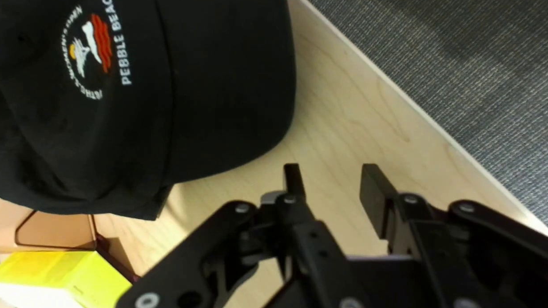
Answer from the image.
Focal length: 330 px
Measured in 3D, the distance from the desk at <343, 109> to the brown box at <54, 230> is twenty-five centimetres.
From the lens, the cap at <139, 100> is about fifteen centimetres away.
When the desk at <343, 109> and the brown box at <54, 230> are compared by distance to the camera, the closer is the desk.
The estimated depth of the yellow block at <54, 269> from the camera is twenty-four centimetres.
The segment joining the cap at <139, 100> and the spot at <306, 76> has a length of nine centimetres.
